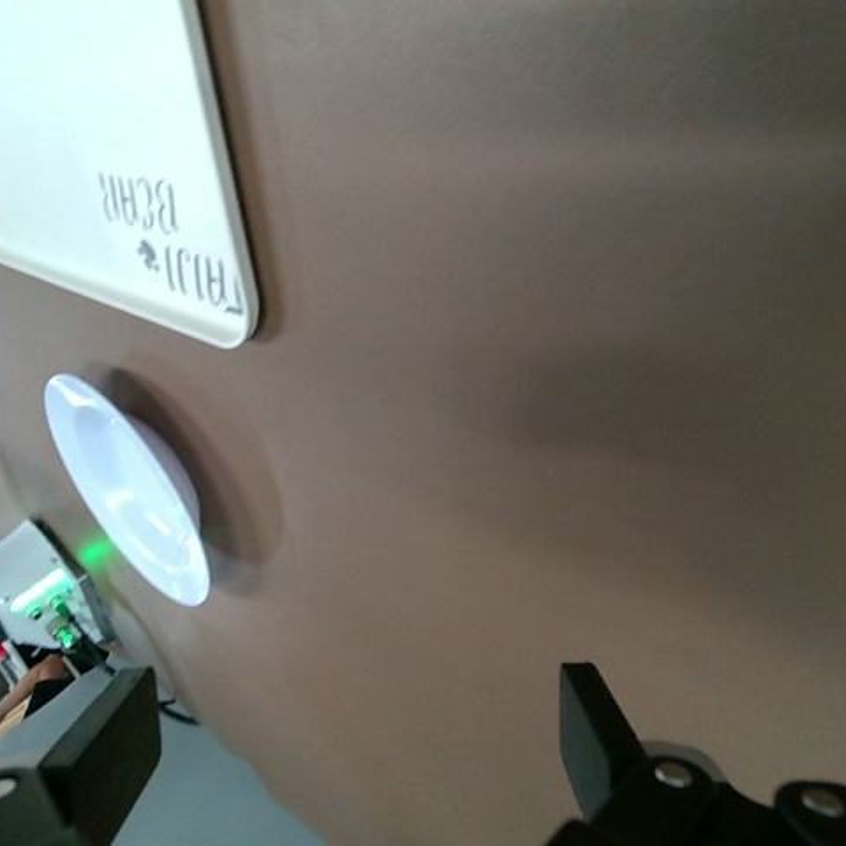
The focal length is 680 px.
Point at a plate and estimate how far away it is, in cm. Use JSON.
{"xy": [133, 483], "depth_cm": 60.8}
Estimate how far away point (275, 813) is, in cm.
89.2
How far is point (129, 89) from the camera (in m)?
0.343
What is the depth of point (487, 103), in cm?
22.1
